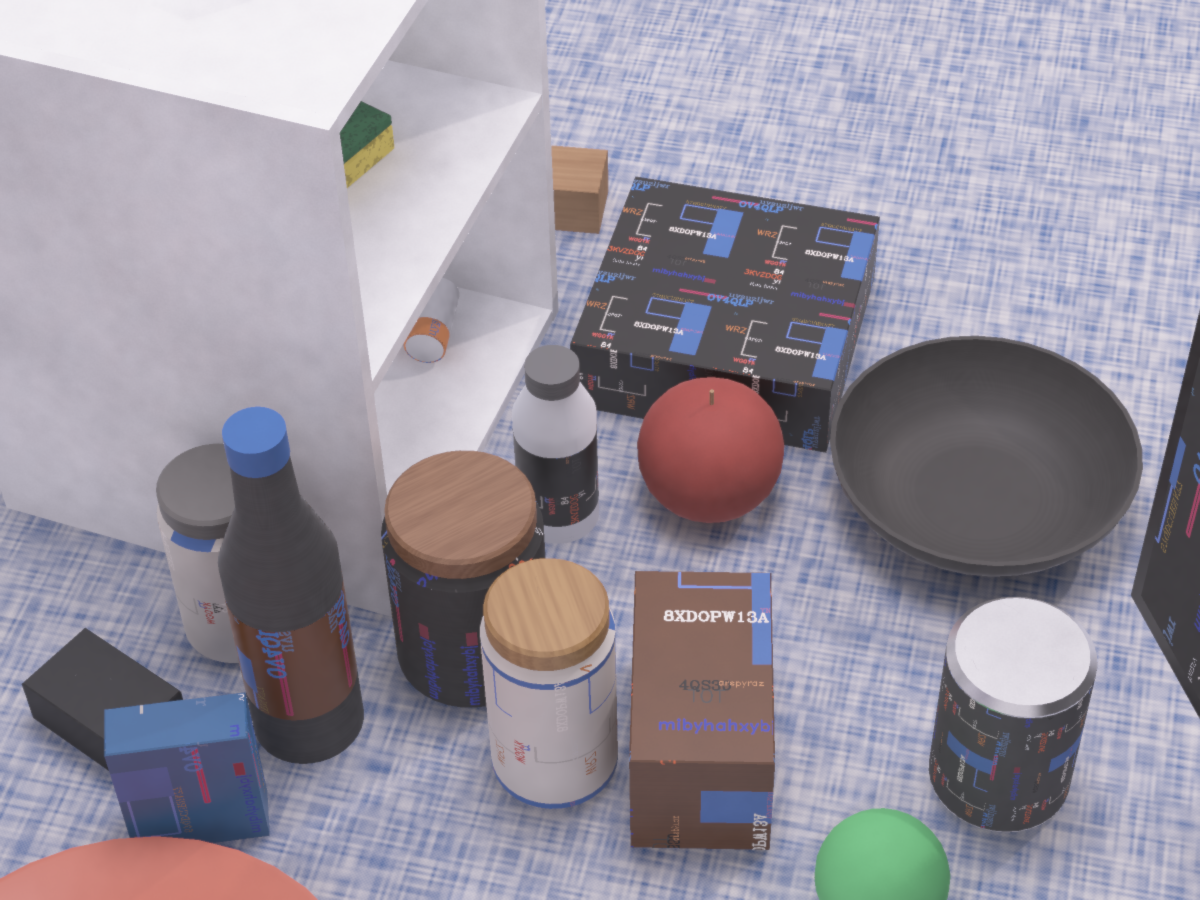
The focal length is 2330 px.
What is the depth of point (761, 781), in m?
1.16
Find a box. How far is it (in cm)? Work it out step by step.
Position in the image: (702, 711)
Endpoints: (700, 848), (704, 572)
Size in pixels = √((704 − 700)² + (848 − 572)²) = 276 px
True size ≈ 14.3 cm
Depth = focal length × true size ÷ size in pixels = 2330 × 14.3 ÷ 276 = 120.7 cm
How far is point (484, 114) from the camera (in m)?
1.32
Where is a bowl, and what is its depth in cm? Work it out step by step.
Position in the image: (985, 455)
Endpoints: (832, 456), (1142, 456)
Size in pixels = 1142 − 832 = 310 px
True size ≈ 17.5 cm
Depth = focal length × true size ÷ size in pixels = 2330 × 17.5 ÷ 310 = 131.5 cm
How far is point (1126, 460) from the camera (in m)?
1.33
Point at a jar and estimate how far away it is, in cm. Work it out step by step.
Position in the image: (453, 563)
Endpoints: (453, 451), (481, 706)
Size in pixels = √((481 − 453)² + (706 − 451)²) = 257 px
True size ≈ 14.2 cm
Depth = focal length × true size ÷ size in pixels = 2330 × 14.2 ÷ 257 = 128.7 cm
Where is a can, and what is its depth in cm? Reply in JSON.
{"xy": [1011, 713], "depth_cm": 112.8}
